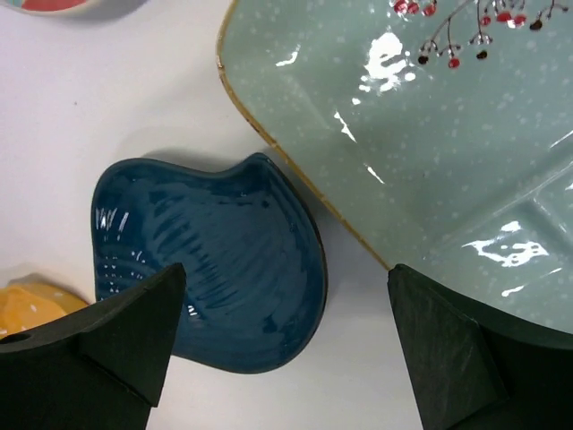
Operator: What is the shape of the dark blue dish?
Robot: Irregular, with a wavy edge
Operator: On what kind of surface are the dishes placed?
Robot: A plain white surface
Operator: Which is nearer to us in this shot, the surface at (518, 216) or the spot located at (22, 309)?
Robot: surface at (518, 216)
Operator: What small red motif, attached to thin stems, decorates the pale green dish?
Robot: Berries
